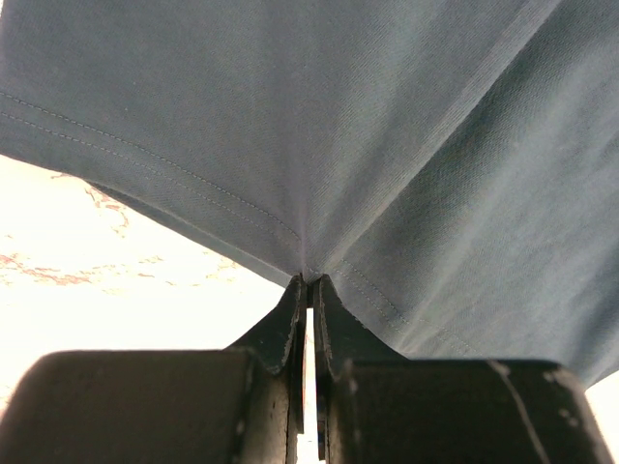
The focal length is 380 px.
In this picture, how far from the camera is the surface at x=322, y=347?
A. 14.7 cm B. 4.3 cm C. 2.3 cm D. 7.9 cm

D

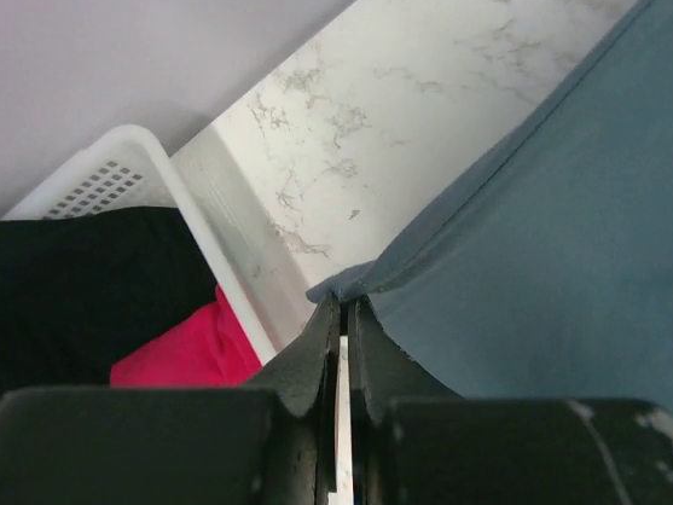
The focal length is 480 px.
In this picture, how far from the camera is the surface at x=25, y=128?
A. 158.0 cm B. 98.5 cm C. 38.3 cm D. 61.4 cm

C

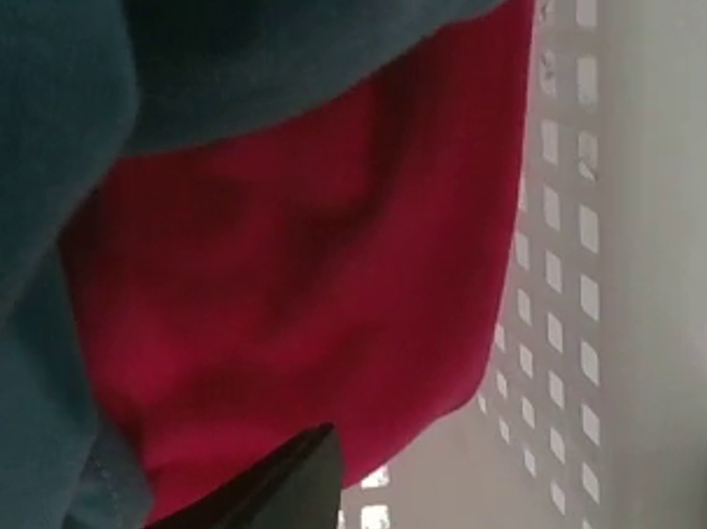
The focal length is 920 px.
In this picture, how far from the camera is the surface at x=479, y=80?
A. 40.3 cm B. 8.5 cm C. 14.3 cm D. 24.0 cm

C

